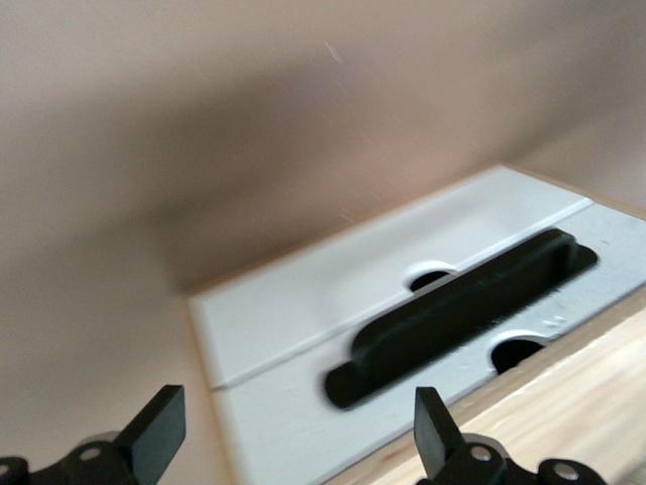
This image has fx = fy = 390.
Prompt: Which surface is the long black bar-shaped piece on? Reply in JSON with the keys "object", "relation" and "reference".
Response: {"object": "long black bar-shaped piece", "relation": "on", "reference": "white panel"}

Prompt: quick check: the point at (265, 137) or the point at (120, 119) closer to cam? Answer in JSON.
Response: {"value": "point at (120, 119)"}

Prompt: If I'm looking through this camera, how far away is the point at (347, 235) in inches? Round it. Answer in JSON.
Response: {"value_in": 14}

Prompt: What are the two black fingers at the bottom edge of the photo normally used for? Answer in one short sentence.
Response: They are used to grasp and hold objects.

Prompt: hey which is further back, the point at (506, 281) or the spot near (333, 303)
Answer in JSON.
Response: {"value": "spot near (333, 303)"}

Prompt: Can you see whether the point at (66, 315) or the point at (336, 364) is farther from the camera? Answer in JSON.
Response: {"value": "point at (66, 315)"}

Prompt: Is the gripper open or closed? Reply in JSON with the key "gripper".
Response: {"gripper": "open"}

